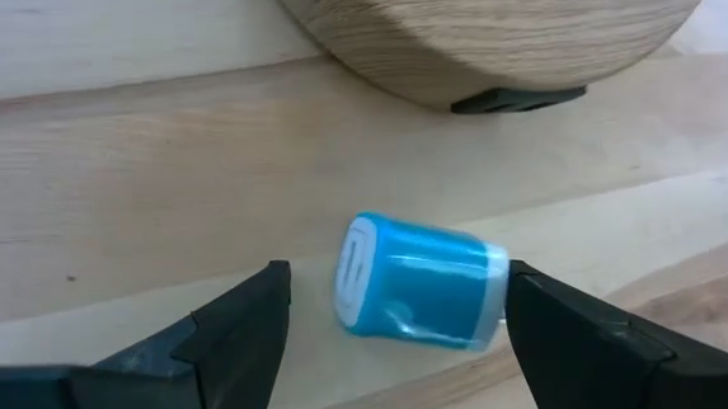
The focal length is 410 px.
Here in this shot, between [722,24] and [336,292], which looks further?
[722,24]

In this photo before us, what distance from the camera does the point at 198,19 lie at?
0.096 m

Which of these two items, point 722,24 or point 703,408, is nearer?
point 703,408

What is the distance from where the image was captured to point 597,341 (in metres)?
0.069

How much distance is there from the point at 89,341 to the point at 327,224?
0.061 meters

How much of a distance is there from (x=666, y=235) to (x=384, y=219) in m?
0.112

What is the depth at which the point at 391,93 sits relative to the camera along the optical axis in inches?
4.35

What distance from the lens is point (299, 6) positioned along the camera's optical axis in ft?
0.320

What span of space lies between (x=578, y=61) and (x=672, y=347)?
0.059 meters

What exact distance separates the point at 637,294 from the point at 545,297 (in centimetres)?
8.1

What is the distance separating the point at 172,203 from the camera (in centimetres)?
9.6

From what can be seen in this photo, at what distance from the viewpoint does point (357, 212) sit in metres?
0.109

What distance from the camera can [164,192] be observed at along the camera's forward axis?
3.76 inches

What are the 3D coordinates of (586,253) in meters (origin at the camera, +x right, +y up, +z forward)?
(0.072, -0.016, 0.133)

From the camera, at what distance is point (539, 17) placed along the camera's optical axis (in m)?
0.084

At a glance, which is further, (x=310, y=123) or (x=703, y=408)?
(x=310, y=123)

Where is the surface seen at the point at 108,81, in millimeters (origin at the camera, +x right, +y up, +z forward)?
(-57, 27, 91)
